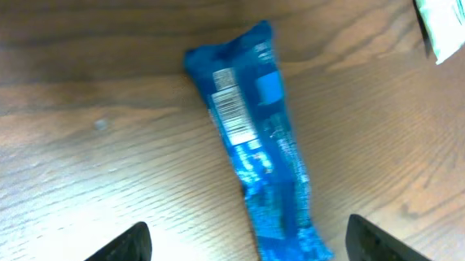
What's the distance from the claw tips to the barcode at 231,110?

3.9 inches

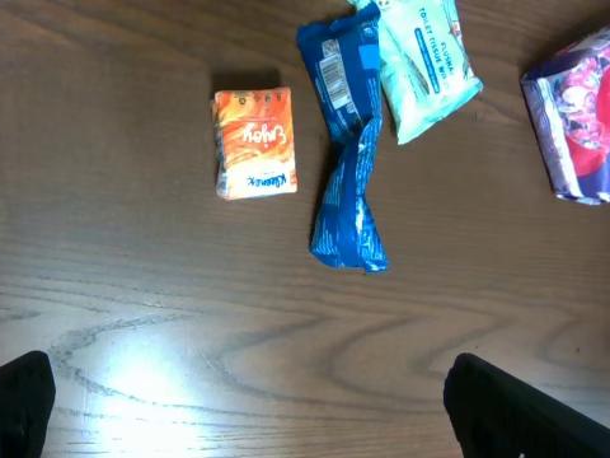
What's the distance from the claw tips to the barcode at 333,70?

9.9 inches

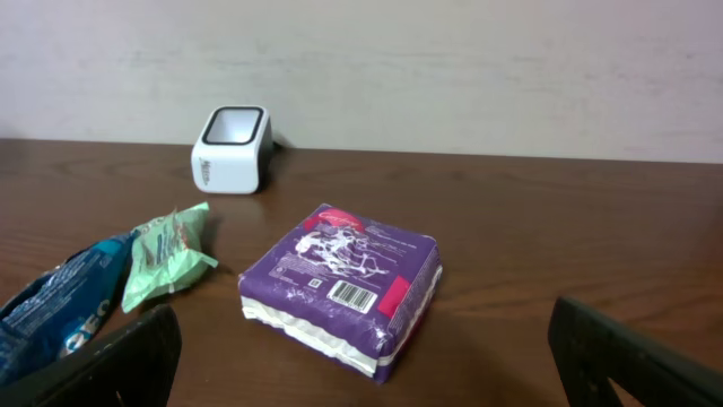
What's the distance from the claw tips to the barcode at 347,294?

6.4 inches

